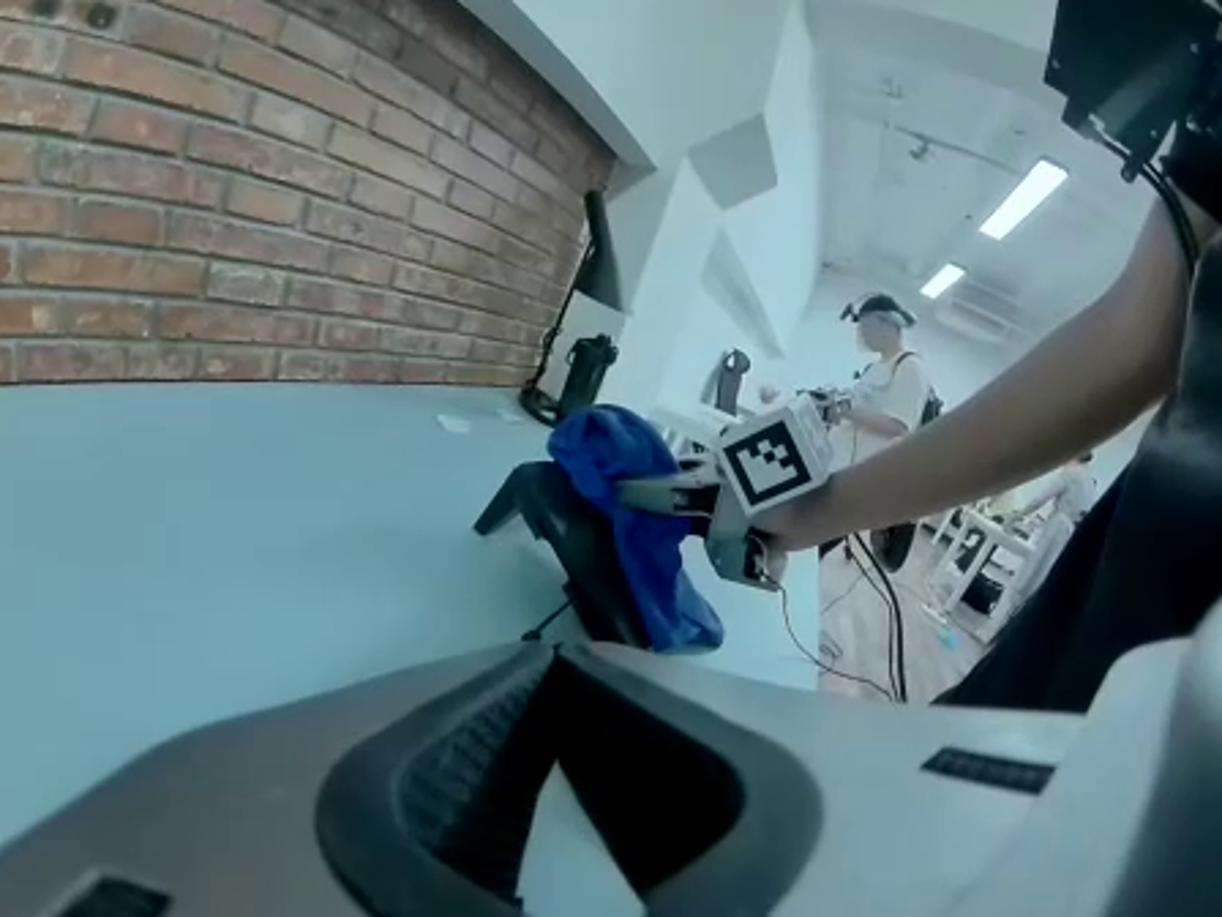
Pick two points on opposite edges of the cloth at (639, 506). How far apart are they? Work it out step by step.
True size ≈ 26.1 cm
Edges: (588, 410), (714, 646)
Apparent size = √((714 − 588)² + (646 − 410)²) = 268 px
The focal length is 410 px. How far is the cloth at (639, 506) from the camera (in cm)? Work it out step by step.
Distance = focal length × true size ÷ apparent size = 410 × 26.1 ÷ 268 = 39.9 cm
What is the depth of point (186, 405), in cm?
42.0
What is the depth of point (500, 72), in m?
0.629
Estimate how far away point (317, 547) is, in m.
0.318
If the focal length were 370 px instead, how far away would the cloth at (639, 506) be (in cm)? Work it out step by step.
Distance = focal length × true size ÷ apparent size = 370 × 26.1 ÷ 268 = 36.0 cm
